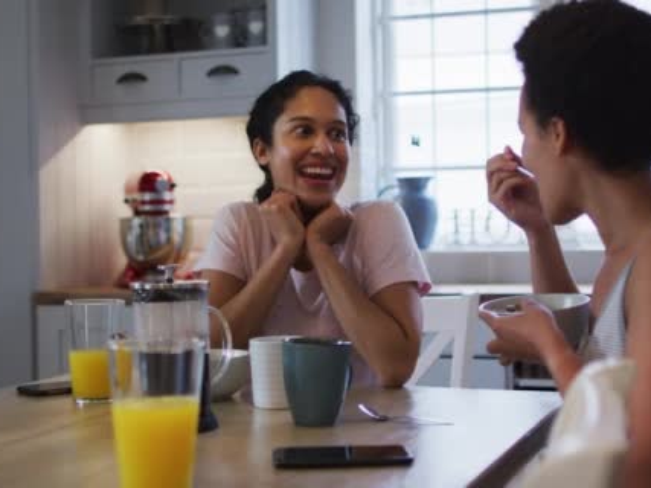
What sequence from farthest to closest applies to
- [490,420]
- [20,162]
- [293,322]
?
[20,162] → [293,322] → [490,420]

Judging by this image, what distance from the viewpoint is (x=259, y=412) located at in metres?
1.34

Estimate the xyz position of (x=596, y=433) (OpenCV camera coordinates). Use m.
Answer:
(0.13, 0.09, 0.46)

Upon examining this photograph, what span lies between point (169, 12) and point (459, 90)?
1.13 metres

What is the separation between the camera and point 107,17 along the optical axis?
143 inches

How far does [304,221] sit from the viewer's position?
6.64 feet

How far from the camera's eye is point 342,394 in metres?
1.24

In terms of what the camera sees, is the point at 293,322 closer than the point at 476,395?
No

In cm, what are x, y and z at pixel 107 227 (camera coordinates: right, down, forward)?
(-79, -6, 364)

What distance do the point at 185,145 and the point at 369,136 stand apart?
682 mm

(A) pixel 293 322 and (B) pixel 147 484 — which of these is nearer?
(B) pixel 147 484

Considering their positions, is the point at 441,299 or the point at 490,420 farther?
the point at 441,299

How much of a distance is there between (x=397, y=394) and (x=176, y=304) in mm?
439

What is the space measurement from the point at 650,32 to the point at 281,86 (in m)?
1.11

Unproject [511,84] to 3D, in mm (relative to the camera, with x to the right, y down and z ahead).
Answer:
(677, -581, 3585)

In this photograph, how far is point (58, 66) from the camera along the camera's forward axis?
3392 millimetres

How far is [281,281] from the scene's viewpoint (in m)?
1.82

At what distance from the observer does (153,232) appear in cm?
334

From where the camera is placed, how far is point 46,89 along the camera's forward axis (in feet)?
10.9

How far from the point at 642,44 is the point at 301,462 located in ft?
1.81

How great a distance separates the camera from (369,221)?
6.26 feet

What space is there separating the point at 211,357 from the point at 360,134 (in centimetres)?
217

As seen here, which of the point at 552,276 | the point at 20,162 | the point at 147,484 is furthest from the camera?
the point at 20,162
